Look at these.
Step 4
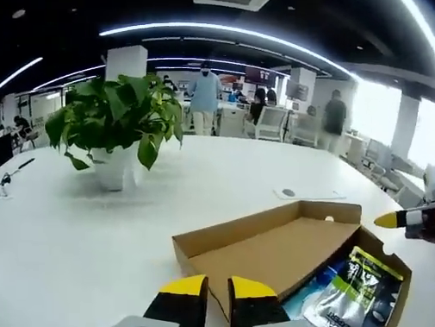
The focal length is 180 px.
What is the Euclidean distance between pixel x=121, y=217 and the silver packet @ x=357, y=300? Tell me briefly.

approx 44.5 cm

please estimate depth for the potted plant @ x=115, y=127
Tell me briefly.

It's roughly 32.4 cm from the lens.

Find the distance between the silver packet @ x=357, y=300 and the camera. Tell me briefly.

Roughly 13.0 cm.

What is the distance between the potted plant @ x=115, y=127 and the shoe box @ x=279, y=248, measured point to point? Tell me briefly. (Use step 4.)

It's about 37.2 cm.

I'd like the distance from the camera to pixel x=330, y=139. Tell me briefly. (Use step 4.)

Roughly 294.5 cm.

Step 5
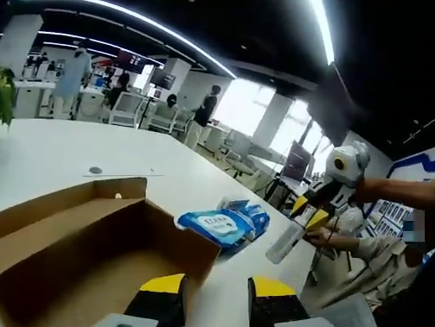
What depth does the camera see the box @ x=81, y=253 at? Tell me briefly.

17.5 cm, roughly.

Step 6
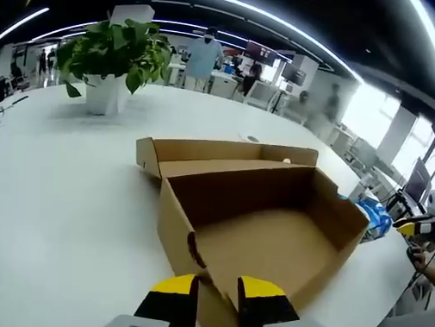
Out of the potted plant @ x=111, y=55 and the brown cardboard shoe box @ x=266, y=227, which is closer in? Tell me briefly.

Pretty sure it's the brown cardboard shoe box.

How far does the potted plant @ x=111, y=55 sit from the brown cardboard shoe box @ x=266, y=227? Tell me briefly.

Estimated: 49.4 cm.

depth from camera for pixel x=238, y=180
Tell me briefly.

It's 22.4 cm away.

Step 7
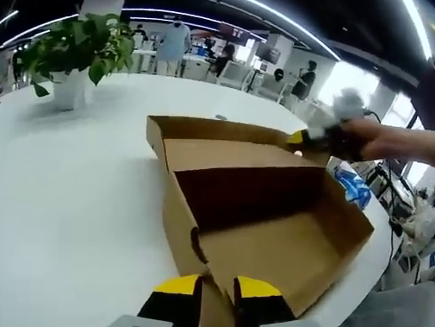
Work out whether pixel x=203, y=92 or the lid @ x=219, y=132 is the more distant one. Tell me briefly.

The more distant is pixel x=203, y=92.

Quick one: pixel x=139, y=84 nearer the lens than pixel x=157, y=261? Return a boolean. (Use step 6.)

False

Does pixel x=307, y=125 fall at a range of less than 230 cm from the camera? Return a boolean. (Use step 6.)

False

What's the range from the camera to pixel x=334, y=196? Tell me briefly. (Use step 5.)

That's 30.6 cm.

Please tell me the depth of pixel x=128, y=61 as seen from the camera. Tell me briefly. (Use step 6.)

Around 37.3 cm.

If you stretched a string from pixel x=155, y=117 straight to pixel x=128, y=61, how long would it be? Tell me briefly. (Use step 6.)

About 19.5 cm, straight-line.

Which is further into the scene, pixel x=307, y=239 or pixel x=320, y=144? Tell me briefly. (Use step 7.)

Probably pixel x=320, y=144.

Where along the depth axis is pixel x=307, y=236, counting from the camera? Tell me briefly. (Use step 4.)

About 26.5 cm.

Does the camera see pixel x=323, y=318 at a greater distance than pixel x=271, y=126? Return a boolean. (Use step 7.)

False

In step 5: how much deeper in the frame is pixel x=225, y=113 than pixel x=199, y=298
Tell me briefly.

by 493.1 cm

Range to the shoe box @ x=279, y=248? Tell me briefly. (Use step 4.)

Roughly 24.0 cm from the viewpoint.

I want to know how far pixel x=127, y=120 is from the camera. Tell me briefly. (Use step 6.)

45.6 cm, roughly.

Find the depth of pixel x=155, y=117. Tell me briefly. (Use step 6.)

Roughly 51.5 cm.

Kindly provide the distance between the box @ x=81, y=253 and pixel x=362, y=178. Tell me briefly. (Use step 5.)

About 49.2 cm apart.

